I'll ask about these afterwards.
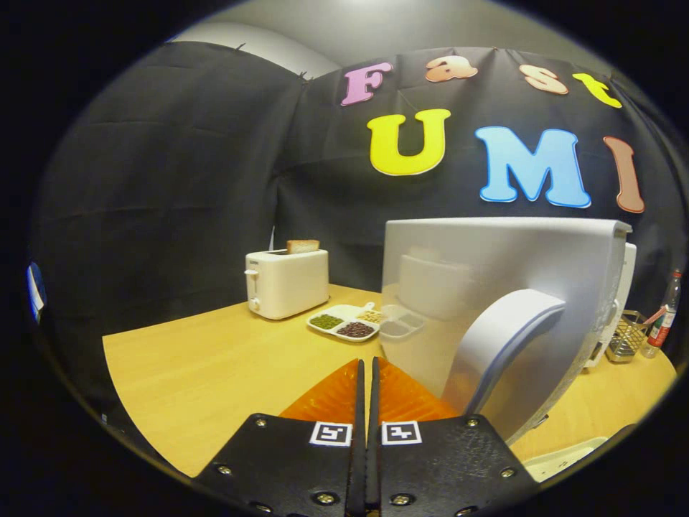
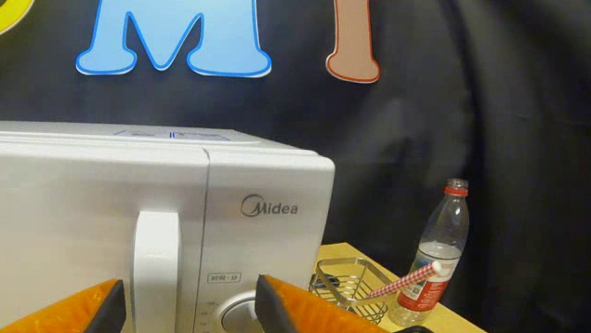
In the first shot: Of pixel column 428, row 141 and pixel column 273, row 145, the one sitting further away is pixel column 273, row 145.
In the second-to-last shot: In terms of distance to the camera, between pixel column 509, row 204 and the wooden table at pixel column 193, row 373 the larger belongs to pixel column 509, row 204.
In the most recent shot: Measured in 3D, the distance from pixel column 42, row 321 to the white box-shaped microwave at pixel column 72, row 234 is 0.058 m.
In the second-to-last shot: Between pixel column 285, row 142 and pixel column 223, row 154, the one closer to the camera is pixel column 223, row 154.
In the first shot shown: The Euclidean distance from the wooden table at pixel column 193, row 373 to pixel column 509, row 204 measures 0.818 m.
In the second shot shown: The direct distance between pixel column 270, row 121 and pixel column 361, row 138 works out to 0.205 m.
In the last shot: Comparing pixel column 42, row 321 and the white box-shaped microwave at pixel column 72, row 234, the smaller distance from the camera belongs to pixel column 42, row 321.
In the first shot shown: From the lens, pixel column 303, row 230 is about 0.921 m away.
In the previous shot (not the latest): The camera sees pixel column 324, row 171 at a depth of 0.851 m.
